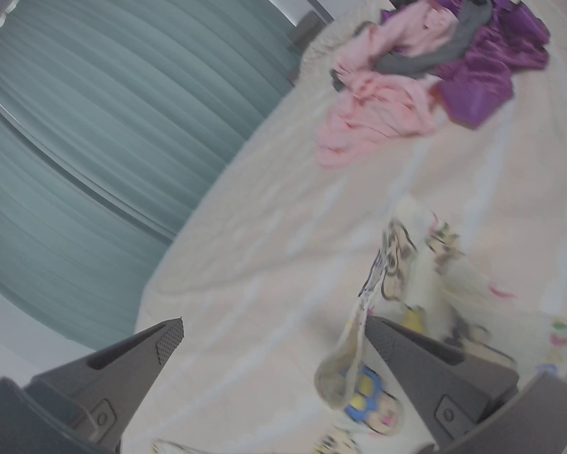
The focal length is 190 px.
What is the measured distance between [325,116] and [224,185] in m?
0.486

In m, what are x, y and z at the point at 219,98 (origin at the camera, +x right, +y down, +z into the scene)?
(-0.395, -0.810, 1.052)

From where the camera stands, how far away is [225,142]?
1171 millimetres

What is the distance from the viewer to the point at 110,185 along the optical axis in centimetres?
93.8

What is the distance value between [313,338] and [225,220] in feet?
1.267

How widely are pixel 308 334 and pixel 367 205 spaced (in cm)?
13.8

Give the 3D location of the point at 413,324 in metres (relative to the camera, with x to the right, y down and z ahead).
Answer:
(0.087, 0.064, 0.108)

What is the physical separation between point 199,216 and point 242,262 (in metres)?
0.559

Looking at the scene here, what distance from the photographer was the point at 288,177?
14.12 inches

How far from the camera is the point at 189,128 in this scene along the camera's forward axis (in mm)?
1048

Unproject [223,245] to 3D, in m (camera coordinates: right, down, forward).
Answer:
(-0.129, 0.040, 0.409)

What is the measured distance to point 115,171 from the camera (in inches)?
36.55

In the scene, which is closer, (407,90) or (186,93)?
(407,90)

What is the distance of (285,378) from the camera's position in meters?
0.151

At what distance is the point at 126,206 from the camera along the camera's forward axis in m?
1.020

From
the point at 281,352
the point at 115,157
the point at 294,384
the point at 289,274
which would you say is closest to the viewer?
the point at 294,384

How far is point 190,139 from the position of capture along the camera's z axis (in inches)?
42.23

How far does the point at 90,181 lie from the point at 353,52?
4.779ft

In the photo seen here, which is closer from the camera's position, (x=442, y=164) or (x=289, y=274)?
(x=442, y=164)

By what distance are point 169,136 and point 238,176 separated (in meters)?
0.757

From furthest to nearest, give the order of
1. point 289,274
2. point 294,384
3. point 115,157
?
point 115,157 → point 289,274 → point 294,384

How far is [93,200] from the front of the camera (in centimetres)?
92.0

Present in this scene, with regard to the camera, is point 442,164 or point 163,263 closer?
point 442,164
